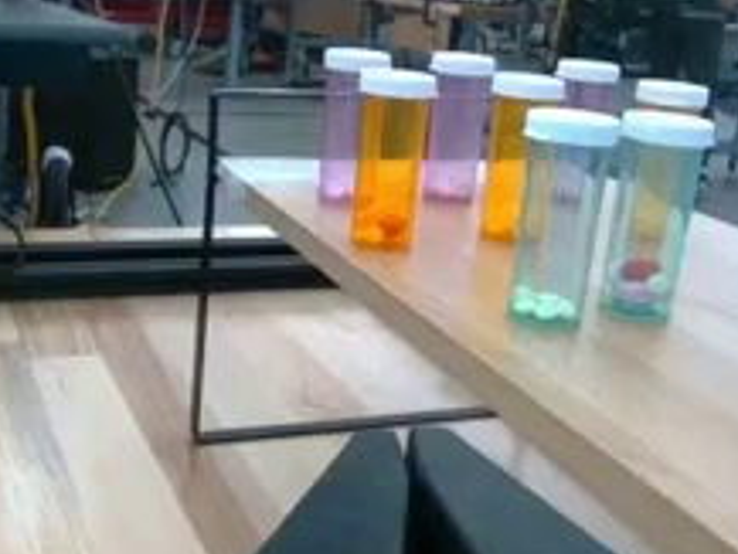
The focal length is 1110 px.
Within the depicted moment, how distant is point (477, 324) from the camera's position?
0.332 m

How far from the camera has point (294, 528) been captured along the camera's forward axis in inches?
3.19

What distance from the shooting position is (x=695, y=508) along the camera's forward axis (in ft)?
0.764

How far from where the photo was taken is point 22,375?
62.2 cm

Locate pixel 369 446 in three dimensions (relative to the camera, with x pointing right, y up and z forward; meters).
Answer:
(0.000, -0.016, 0.101)

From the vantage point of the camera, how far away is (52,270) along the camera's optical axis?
761 mm

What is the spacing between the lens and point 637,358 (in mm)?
315

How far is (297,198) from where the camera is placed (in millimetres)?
456

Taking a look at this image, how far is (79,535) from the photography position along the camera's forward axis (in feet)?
1.530

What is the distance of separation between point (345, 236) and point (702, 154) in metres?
0.134

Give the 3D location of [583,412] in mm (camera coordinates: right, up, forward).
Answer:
(52, -34, 274)

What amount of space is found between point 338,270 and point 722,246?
0.544 ft

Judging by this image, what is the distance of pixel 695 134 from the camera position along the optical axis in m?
0.330

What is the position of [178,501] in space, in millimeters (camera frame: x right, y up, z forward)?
(-89, -104, 505)
